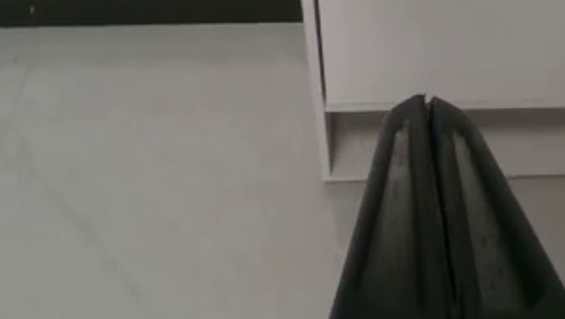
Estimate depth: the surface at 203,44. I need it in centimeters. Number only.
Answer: 64.3
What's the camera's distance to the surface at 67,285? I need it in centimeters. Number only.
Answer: 51.5
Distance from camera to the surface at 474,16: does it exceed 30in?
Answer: no
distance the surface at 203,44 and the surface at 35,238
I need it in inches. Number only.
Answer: 9.5
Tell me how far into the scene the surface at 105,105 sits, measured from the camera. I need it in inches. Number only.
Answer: 24.0
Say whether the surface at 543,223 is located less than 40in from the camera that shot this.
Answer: yes
